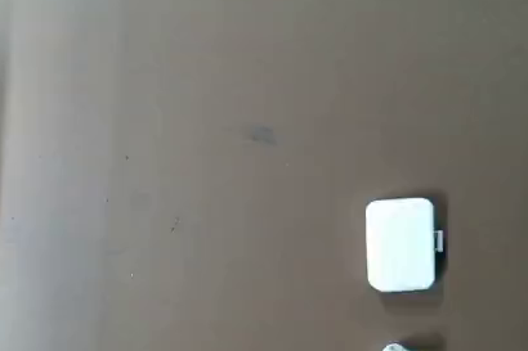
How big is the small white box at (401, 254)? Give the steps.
True size: about 10.8 cm
Edges: (399, 198), (403, 291)
Size in pixels = sqrt((403 - 399)^2 + (291 - 198)^2) = 93 px
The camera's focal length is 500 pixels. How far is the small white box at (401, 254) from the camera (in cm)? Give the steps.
Depth = focal length * true size / size in pixels = 500 * 10.8 / 93 = 58.1 cm
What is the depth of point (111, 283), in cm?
60.7
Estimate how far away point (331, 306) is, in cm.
61.6
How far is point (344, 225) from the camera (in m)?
0.61
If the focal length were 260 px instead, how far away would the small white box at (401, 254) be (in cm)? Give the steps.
Depth = focal length * true size / size in pixels = 260 * 10.8 / 93 = 30.2 cm
